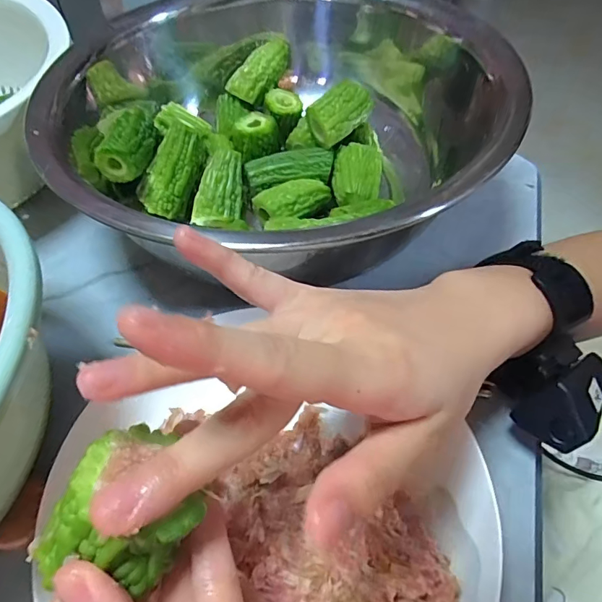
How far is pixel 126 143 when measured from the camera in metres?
0.321

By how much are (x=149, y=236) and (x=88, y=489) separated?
0.122 m

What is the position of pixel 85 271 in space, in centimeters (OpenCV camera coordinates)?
(-16.2, -2.2, 33.3)

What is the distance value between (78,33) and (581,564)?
2210 mm

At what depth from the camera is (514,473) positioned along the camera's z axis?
9.94 inches

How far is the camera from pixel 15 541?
21.9 cm

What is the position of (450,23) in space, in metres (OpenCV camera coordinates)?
(0.114, -0.213, 0.354)

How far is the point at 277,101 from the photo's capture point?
1.323 feet

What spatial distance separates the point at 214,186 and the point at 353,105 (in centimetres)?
12.6

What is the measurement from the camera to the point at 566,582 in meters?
0.368

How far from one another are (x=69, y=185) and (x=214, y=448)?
6.97 inches

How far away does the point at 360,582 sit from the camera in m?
0.181

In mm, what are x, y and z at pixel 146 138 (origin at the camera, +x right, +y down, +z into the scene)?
(-118, -124, 340)

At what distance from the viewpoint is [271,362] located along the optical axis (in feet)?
0.400

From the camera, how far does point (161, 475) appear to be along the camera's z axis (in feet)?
0.411

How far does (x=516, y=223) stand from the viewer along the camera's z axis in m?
0.369

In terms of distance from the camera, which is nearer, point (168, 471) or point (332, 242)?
point (168, 471)

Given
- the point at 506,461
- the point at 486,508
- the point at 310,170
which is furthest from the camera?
the point at 310,170

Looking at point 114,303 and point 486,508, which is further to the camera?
point 114,303

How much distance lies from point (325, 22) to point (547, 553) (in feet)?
1.659

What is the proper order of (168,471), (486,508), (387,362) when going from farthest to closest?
1. (486,508)
2. (387,362)
3. (168,471)

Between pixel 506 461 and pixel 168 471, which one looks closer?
pixel 168 471

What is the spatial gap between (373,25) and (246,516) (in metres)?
0.425
